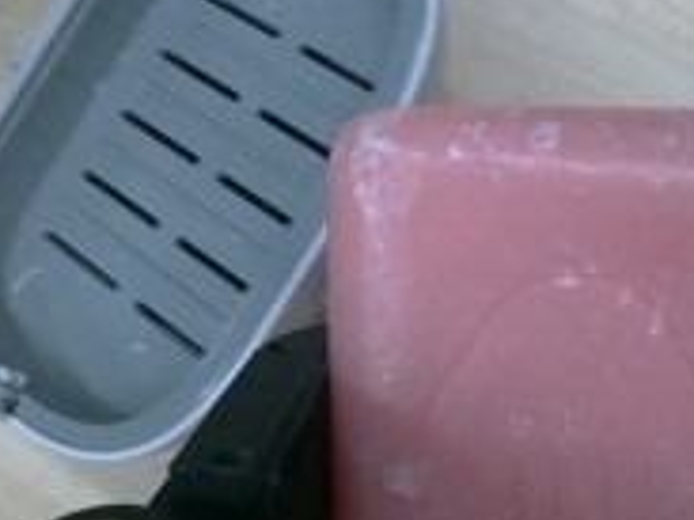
Question: Need depth of the grey soap dish at (130, 187) from the camera. In cm, please. If it isn't there, say null.
Answer: 19.9 cm

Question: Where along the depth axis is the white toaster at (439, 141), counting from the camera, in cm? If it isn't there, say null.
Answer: null

Question: Find the pink soap bar. Give the pixel, then the depth in cm. If it isn't there, say null.
Answer: (566, 449), 7.7 cm

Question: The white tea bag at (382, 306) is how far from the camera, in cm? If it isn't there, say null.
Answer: null

Question: Which of the two, the spot at (566, 518) or the spot at (127, 389), is further from the camera?
Answer: The spot at (127, 389)

